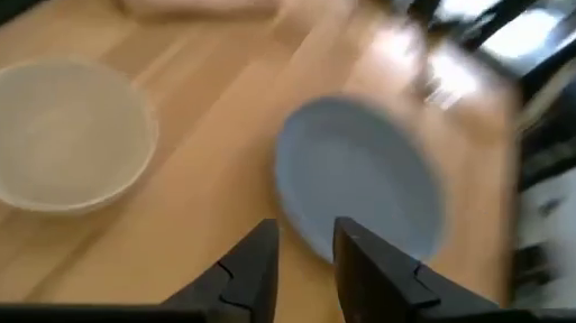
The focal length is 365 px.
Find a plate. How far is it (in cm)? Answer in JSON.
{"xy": [363, 186], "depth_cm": 49.6}
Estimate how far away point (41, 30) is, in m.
0.42
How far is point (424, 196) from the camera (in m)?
0.51
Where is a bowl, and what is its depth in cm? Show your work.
Location: (54, 134)
Opposite edges: (47, 211), (62, 59)
Span in the image = √((62 - 47)² + (211 - 59)²) = 153 px
Real span ≈ 15.8 cm
Distance = focal length · real span / span in the image = 365 · 15.8 / 153 = 37.7 cm
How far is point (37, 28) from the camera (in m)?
0.42
